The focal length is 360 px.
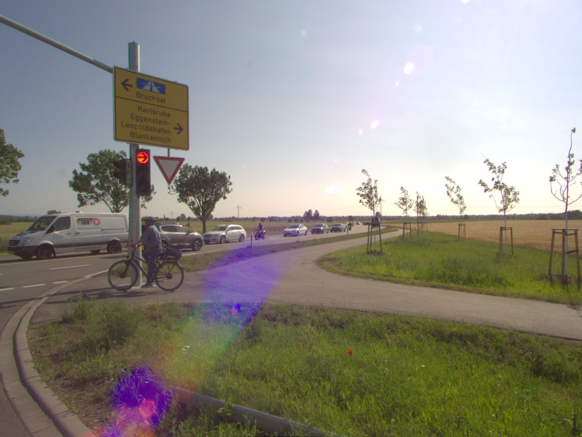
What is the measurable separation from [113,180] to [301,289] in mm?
33614

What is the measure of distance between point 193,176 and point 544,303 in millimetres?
44878

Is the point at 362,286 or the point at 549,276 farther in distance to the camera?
the point at 549,276

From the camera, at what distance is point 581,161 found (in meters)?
12.1

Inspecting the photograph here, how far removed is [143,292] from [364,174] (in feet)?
52.3

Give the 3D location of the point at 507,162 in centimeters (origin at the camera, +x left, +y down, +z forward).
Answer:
(-1277, -314, 2153)

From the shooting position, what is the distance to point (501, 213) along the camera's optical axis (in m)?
22.5

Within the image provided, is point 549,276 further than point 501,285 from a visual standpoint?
Yes

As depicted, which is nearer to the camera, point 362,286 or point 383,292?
point 383,292

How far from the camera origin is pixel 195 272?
12383 mm

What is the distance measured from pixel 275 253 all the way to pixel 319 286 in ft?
35.9

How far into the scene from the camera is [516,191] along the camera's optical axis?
71.7 feet

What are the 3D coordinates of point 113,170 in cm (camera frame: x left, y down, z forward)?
(1796, -468, 3576)

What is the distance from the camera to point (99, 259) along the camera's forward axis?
16591 millimetres

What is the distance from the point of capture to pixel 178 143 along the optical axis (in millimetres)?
9782

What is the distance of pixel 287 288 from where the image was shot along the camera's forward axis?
9.70 metres

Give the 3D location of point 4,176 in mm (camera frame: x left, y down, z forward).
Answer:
(21026, -2984, 25679)

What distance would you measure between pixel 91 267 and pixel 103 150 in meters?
29.3

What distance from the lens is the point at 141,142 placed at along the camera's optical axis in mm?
9081

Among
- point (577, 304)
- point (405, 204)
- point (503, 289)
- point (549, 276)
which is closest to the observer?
point (577, 304)

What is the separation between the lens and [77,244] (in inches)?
727

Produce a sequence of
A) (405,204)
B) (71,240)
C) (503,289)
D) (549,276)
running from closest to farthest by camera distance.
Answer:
(503,289) → (549,276) → (71,240) → (405,204)

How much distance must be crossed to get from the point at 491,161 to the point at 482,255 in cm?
565
